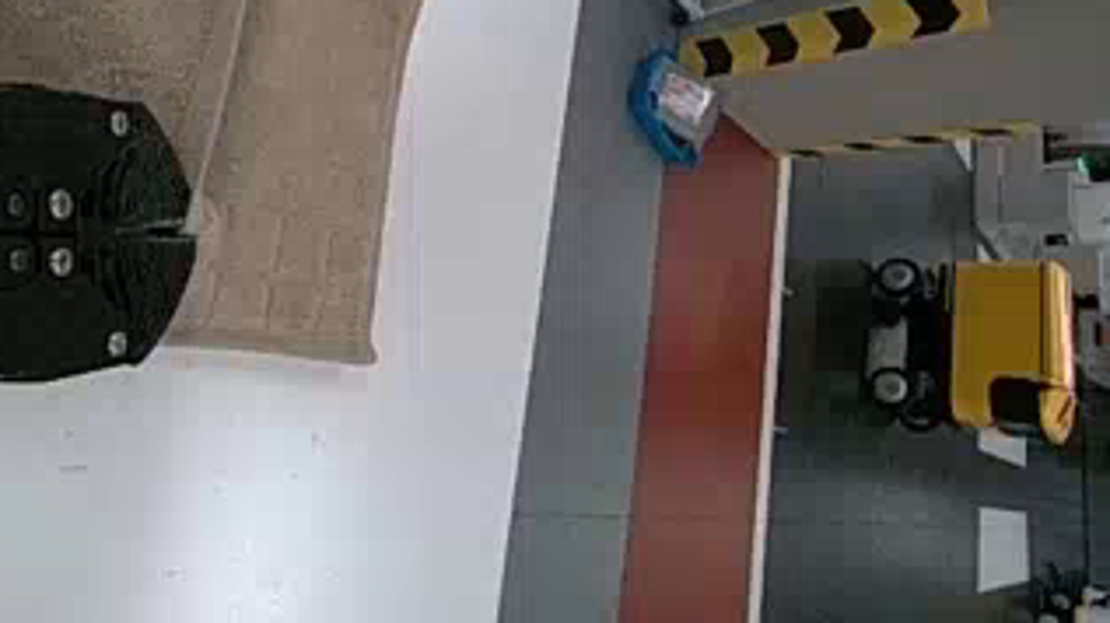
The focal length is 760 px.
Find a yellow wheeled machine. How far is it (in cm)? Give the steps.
Location: (971, 358)
Opposite edges: (970, 426), (974, 265)
Apparent span = √((974 − 970)² + (426 − 265)²) = 161 px
Physical span ≈ 71.6 cm
Distance from the camera = focal length × physical span / apparent span = 760 × 71.6 / 161 = 338.0 cm
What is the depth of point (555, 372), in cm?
180.1
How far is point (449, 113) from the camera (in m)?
0.447
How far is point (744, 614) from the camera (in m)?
2.485
